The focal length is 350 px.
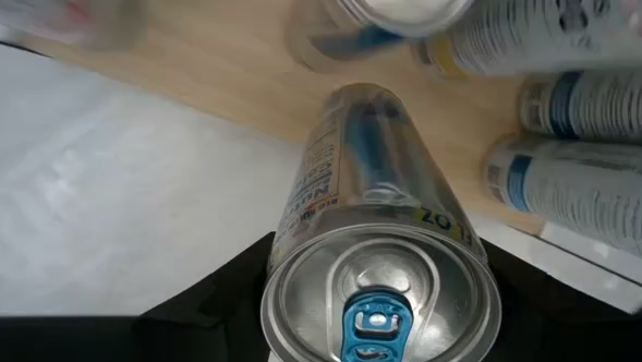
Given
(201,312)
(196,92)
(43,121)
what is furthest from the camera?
(43,121)

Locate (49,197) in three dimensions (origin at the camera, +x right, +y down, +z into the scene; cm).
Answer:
(-20.5, 1.3, 26.6)

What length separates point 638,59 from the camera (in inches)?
4.87

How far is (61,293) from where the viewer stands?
0.925 ft

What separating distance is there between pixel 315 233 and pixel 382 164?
0.091 feet

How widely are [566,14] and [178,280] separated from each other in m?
0.31

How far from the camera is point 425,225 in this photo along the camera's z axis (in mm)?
69

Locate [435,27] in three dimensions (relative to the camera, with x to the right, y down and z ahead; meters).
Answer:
(0.038, -0.050, 0.115)

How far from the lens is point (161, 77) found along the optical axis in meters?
0.22

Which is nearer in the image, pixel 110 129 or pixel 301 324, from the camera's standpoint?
pixel 301 324

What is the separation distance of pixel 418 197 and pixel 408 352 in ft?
0.11

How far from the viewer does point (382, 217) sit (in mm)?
70

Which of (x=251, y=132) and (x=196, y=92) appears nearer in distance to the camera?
(x=196, y=92)

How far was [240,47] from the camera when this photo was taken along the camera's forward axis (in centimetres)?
22.6

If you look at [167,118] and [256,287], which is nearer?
[256,287]

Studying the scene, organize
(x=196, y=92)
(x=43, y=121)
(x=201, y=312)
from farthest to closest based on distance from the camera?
(x=43, y=121) → (x=196, y=92) → (x=201, y=312)

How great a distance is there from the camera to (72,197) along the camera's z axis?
26.9 cm

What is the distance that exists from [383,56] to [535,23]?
113 millimetres

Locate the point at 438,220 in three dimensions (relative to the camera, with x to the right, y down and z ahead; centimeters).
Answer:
(2.4, 0.8, 7.1)

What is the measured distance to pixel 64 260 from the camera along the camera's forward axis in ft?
0.91

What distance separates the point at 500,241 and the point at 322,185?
1.102 feet

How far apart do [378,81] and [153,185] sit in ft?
0.62

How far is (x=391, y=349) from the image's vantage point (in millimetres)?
74
